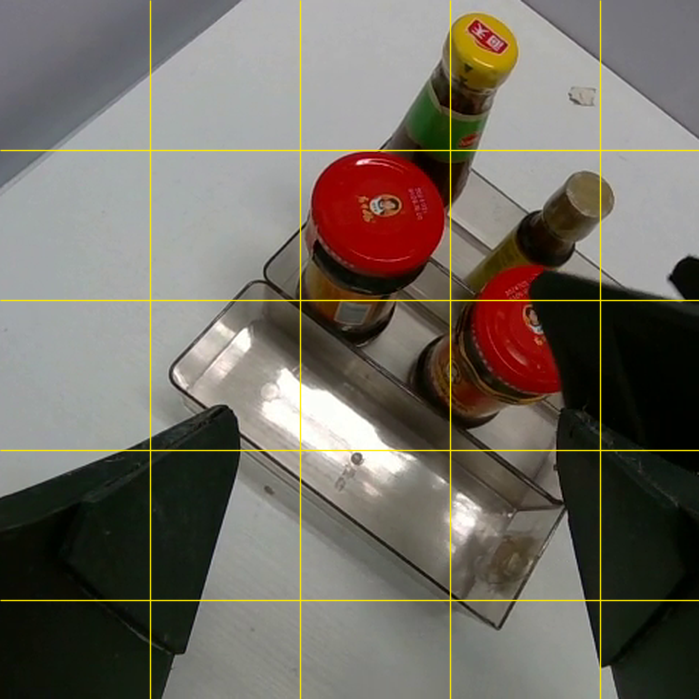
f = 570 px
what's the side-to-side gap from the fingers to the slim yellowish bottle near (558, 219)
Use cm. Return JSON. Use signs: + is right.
{"right_cm": 7.9}
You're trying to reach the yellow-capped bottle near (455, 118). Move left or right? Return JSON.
{"answer": "right"}
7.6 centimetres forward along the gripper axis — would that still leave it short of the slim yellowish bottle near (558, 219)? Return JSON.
{"answer": true}
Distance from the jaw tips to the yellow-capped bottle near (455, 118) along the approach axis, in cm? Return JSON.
{"answer_cm": 18.4}
